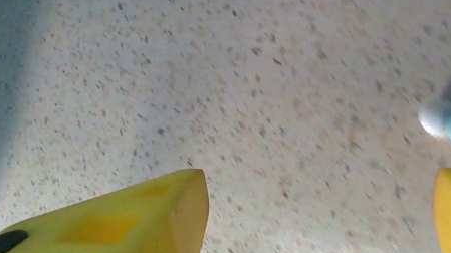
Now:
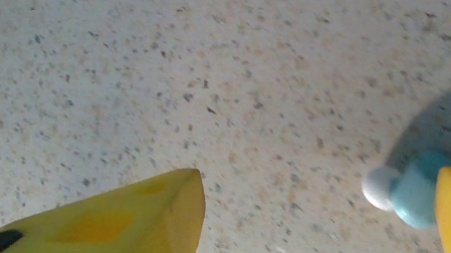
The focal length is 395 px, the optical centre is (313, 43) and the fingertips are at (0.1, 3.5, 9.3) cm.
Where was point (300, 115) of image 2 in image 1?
[361, 62]
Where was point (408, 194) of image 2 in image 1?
out of view
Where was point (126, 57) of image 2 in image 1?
[200, 18]
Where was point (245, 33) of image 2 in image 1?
out of view
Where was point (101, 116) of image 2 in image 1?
[176, 72]
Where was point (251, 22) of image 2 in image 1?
out of view
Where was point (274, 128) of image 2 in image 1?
[336, 74]
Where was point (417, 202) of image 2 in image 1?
out of view
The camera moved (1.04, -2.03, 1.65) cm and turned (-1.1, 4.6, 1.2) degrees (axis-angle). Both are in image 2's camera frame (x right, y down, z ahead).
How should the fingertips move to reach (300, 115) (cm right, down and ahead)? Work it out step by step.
In image 1: (361, 62)
Lens distortion: small
Corrected for the turn = (361, 62) rotated by (1.1, -4.6, -1.2) degrees = (329, 54)
Disparity in y = 54 − 115 = -61 px
Pixels from centre = 54 − 43 = 11 px
Depth = (focal length × move down − pixels from centre × move ahead) ÷ disparity = (395 × (-2.03) − 11 × 1.65) ÷ (-61) = (-801.85 − 18.15) ÷ (-61) = -820 ÷ (-61) = 13.4 cm
Right of the camera = (x − centre x) × depth ÷ focal length = (300 − 313) × 13.4 ÷ 395 = -0.4 cm
Down from the camera = (y − centre y) × depth ÷ focal length = (115 − 43) × 13.4 ÷ 395 = 2.4 cm
From the fingertips = (right, down, depth) − fingertips = (-0.4, 2.4, 13.4) − (0.1, 3.5, 9.3) = (-0.5, -1.1, 4.1) cm
Between the fingers? no
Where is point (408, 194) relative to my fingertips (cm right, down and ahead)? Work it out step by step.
In image 1: out of view, so can't triangulate
Depth ≈ 10.8 cm
Right of the camera = (x − centre x) × depth ÷ focal length = (408 − 313) × 10.8 ÷ 395 = 2.6 cm
Down from the camera = (y − centre y) × depth ÷ focal length = (194 − 43) × 10.8 ÷ 395 = 4.1 cm
From the fingertips = (right, down, depth) − fingertips = (2.6, 4.1, 10.8) − (0.1, 3.5, 9.3) = (2.5, 0.6, 1.5) cm
Between the fingers? maybe
